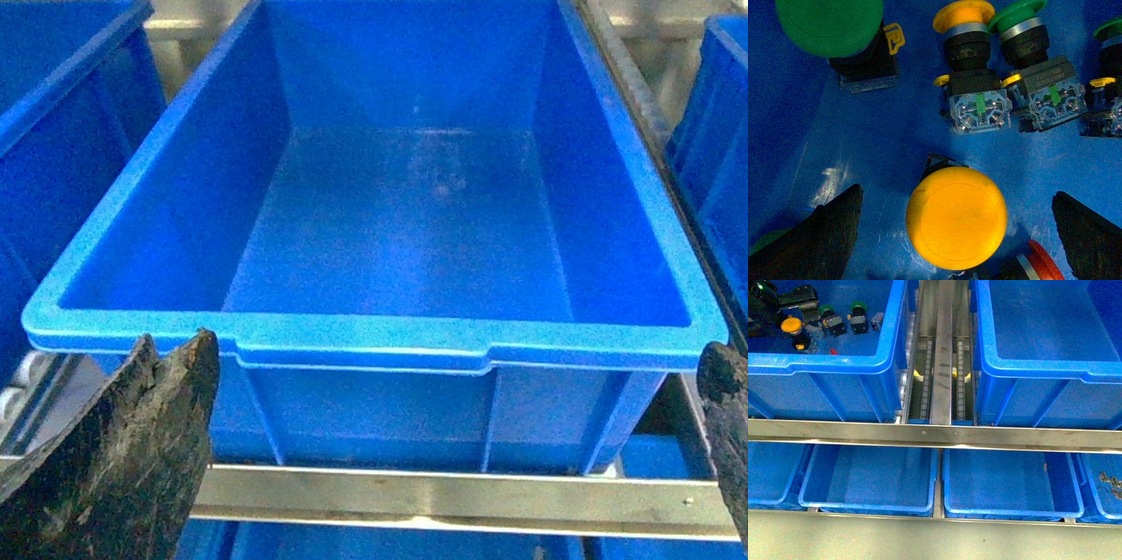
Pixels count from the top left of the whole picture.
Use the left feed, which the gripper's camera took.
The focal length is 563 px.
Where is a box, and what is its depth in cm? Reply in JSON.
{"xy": [414, 224], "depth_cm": 58.3}
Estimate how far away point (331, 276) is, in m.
0.526
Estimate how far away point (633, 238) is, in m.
0.352
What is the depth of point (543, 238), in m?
0.560
